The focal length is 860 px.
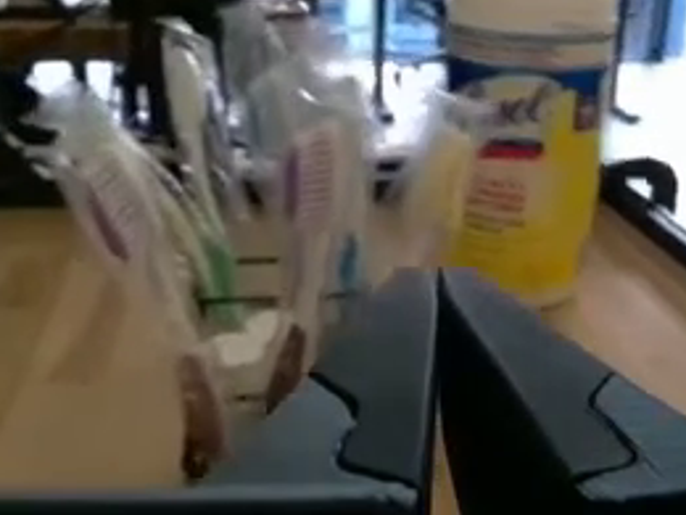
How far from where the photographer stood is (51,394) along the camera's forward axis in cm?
46.4

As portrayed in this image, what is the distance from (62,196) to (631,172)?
49.0cm

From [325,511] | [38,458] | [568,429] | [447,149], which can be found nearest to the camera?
[325,511]

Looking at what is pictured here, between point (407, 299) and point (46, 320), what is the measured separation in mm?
482

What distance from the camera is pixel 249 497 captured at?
3.7cm

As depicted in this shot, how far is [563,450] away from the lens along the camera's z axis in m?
0.066

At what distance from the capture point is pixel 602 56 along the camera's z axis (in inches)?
20.16

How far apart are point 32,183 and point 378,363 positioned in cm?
68.6

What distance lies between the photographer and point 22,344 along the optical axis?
50.9 centimetres

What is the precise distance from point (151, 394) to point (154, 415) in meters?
0.020

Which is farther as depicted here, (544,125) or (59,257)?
(59,257)

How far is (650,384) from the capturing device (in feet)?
1.588

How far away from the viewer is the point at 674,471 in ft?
0.202

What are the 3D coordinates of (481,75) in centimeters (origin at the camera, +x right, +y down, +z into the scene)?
(8.5, -11.2, 51.6)

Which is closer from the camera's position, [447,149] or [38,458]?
[447,149]

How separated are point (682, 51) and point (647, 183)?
4386 mm

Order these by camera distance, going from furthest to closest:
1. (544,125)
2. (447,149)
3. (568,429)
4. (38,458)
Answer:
(544,125)
(38,458)
(447,149)
(568,429)

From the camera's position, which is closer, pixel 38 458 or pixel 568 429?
pixel 568 429

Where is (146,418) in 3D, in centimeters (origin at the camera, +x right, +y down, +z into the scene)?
(-9.9, 8.0, 44.7)

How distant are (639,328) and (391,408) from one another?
511mm

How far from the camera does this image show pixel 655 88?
419.3 cm

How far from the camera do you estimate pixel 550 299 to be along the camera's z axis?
0.565 m

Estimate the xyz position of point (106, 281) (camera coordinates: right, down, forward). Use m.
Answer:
(-0.159, 0.015, 0.590)
